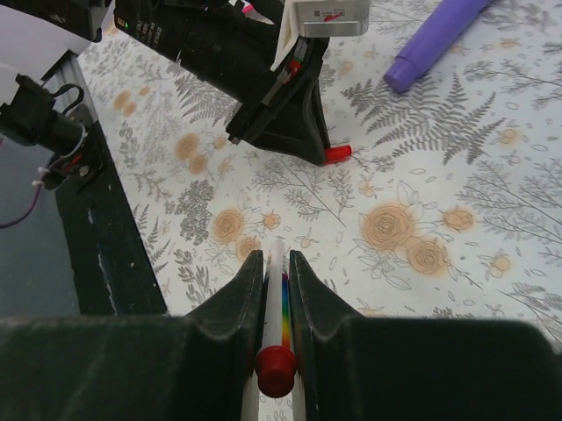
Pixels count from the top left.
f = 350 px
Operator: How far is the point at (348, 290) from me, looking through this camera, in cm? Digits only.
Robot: 29.4
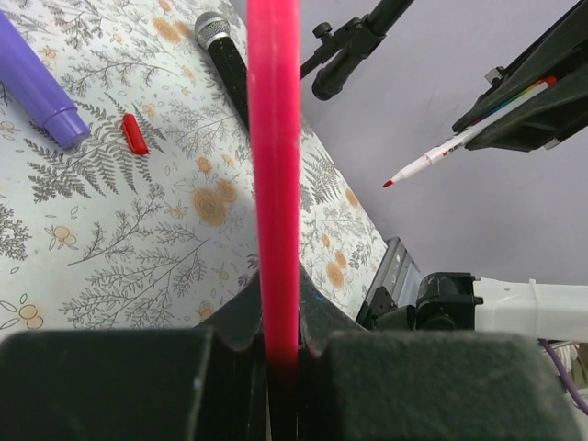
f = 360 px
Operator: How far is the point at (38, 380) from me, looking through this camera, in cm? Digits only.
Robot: 3.2
